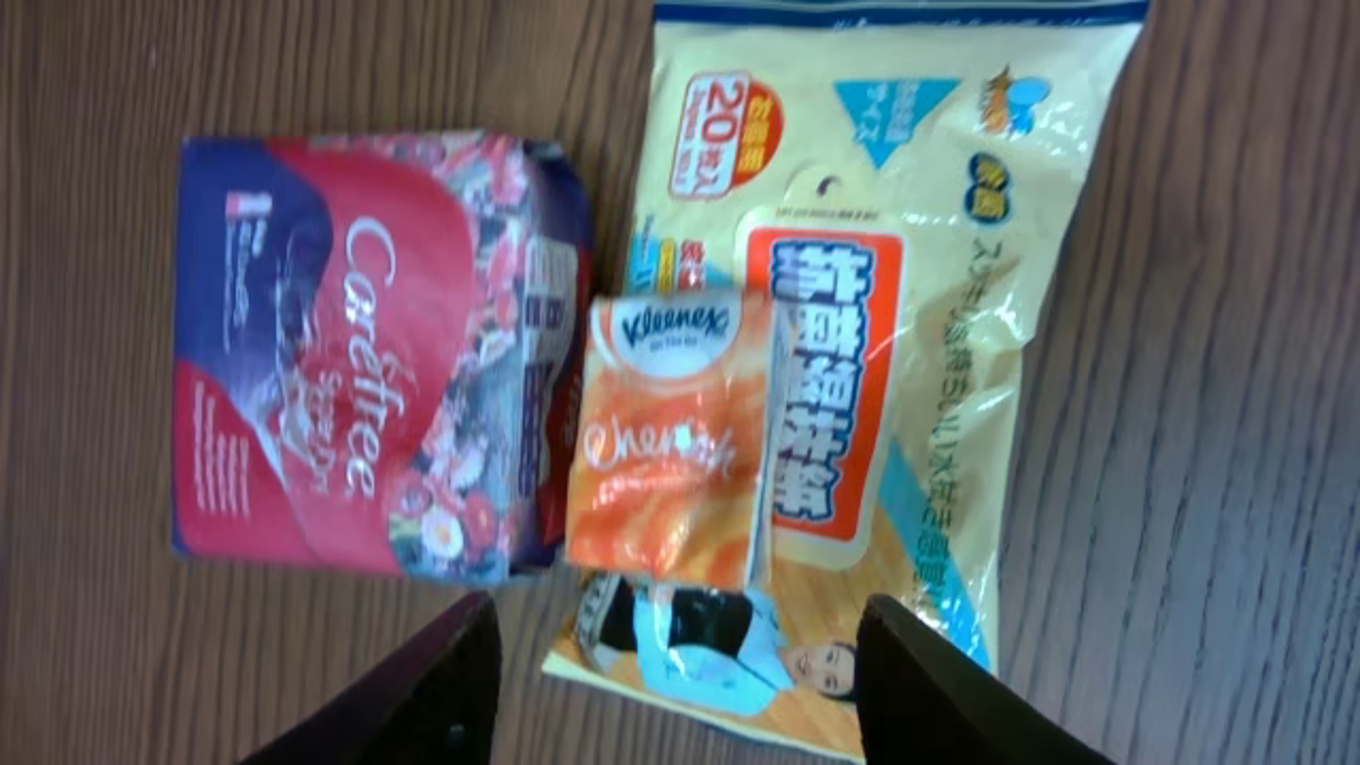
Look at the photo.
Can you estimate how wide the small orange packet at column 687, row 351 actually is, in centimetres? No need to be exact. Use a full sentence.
A grasp on the small orange packet at column 687, row 351 requires a jaw opening of about 5 centimetres.

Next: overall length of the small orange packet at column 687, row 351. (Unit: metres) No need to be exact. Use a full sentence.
Tip to tip, the small orange packet at column 687, row 351 measures about 0.08 metres.

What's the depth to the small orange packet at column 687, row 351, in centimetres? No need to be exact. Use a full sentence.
The small orange packet at column 687, row 351 has a depth from the camera of 18 centimetres.

